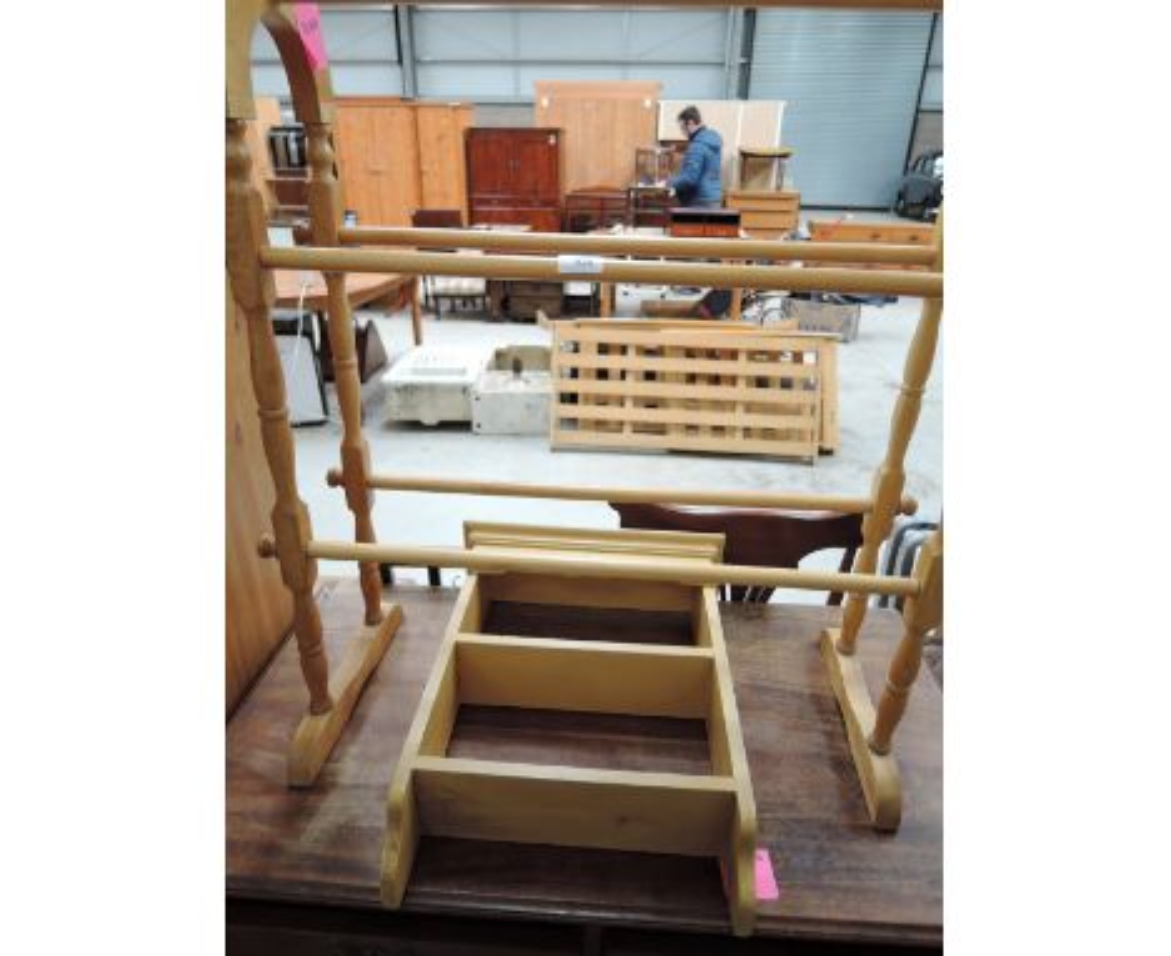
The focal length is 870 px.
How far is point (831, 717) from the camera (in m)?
1.039
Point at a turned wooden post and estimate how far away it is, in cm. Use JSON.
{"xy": [276, 416], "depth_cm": 87.2}
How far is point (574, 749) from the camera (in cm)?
98.4
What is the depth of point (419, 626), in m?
1.173
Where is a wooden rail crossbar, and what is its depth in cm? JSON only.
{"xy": [604, 271], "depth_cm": 80.3}
